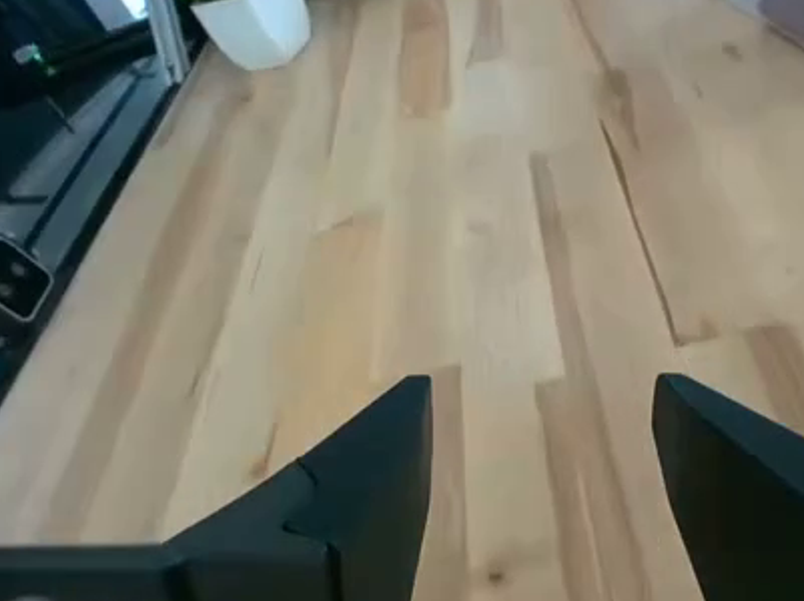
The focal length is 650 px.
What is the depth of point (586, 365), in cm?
26.2
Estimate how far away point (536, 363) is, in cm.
27.0
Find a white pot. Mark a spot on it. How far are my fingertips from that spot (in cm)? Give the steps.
Where the fingertips would meet: at (558, 413), depth ≈ 10.9 cm
White pot: at (259, 21), depth ≈ 54.6 cm
Forward = object depth − fingertip depth = 54.6 − 10.9 = 43.7 cm
Right of the fingertips ≈ -20.9 cm
Down from the fingertips ≈ -25.6 cm
Total distance = √(forward² + right² + down²) = √(43.7² + (-20.9)² + (-25.6)²) = 54.8 cm
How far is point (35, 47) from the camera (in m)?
0.74
